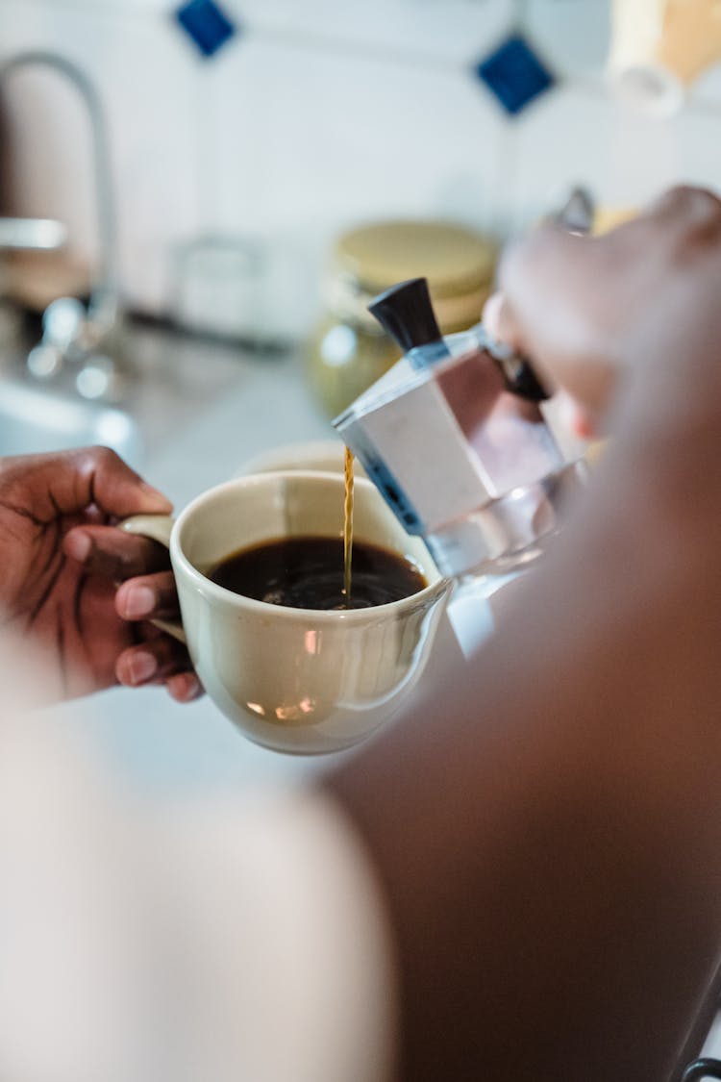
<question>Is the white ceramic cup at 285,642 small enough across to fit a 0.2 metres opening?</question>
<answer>Yes.</answer>
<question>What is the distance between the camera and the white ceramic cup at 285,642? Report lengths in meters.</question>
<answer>About 0.555 metres.</answer>
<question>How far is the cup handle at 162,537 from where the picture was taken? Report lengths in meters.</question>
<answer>About 0.629 metres.</answer>
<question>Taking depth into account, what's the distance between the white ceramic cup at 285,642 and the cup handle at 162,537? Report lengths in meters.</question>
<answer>About 0.094 metres.</answer>
